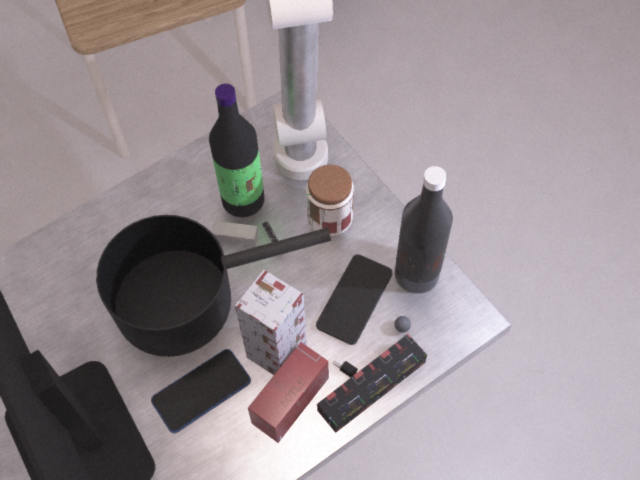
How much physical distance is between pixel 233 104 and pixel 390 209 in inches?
14.78

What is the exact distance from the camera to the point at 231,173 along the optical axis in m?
1.42

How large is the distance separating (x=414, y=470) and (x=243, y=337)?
2.829 ft

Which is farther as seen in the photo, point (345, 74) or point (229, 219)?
point (345, 74)

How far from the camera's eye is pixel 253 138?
1.39 meters

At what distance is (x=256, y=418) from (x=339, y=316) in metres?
0.23

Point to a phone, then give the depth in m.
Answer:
(354,299), 1.456 m

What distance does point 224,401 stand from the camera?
4.538ft

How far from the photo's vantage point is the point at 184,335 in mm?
1356

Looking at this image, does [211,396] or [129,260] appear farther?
[129,260]

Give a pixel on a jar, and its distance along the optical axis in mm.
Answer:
(330, 199), 1420 mm

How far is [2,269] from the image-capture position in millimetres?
1500

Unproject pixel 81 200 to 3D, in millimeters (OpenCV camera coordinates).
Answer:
(-646, -107, 2398)

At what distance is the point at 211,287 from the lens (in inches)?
58.04

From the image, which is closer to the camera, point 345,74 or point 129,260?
point 129,260

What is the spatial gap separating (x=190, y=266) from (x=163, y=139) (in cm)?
107.4

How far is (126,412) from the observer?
1.37 meters

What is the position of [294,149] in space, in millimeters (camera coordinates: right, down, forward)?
(-44, -156, 1528)

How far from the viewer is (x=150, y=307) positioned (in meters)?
1.46
